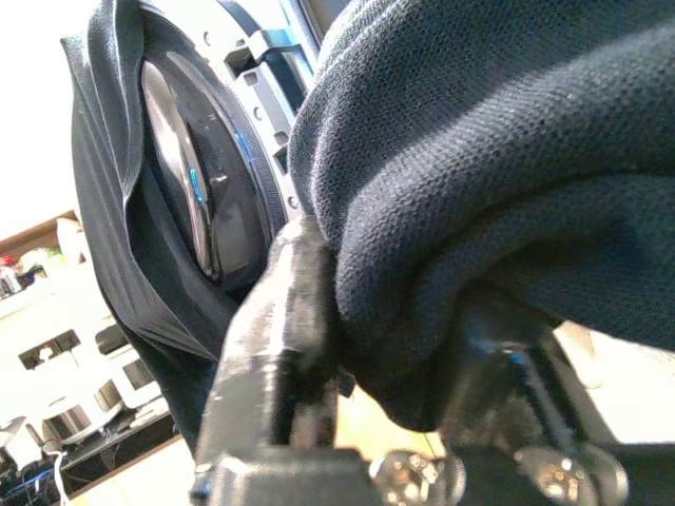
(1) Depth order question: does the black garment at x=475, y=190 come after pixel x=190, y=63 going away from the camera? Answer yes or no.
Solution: No
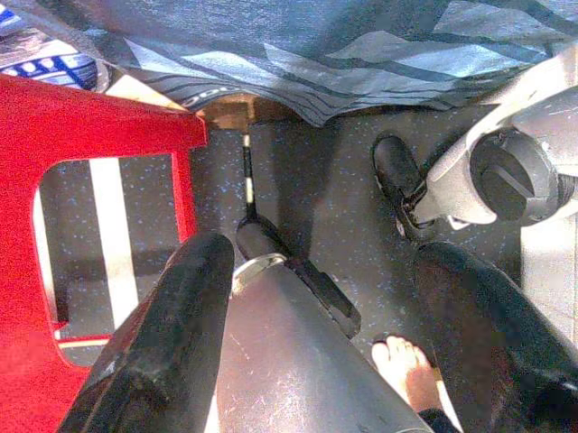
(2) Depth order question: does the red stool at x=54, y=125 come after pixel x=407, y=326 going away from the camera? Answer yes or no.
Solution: No
